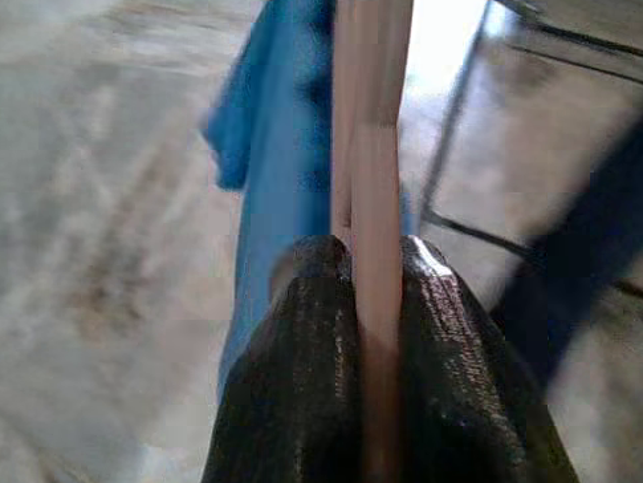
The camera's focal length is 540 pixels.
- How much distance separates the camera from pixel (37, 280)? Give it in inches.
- 37.0 inches.
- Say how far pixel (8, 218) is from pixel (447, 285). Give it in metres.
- 1.134 metres.
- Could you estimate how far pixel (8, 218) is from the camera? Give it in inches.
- 40.4 inches.
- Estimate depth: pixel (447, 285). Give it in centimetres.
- 6.8 centimetres.
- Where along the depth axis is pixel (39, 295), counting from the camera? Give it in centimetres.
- 92.0 centimetres.
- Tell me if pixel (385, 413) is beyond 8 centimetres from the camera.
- No.
